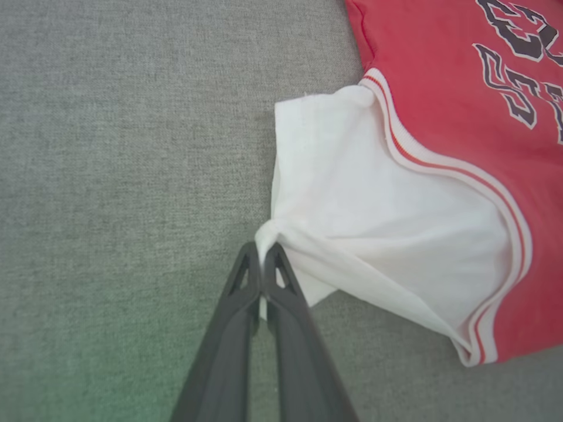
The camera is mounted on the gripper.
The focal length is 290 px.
Q: Which is closer to the camera if you compare the spot at pixel 472,92 and the spot at pixel 65,318?
A: spot at pixel 65,318
Q: Which is closer to the camera if you compare the spot at pixel 332,259 and the spot at pixel 560,81?
A: spot at pixel 332,259
Q: Say the depth of the spot at pixel 500,397. In mm, please. Roughly is fine.
A: 134
Q: i need the depth for the spot at pixel 298,159
In mm, please. Roughly is fine.
A: 124
Q: Could you work out the distance between the spot at pixel 329,220 and the spot at pixel 65,318? In mm, please. Roughly is fine.
A: 105
Q: From where this photo was taken, how far away is the spot at pixel 329,220? In mm, please. Roughly is fine.
A: 123
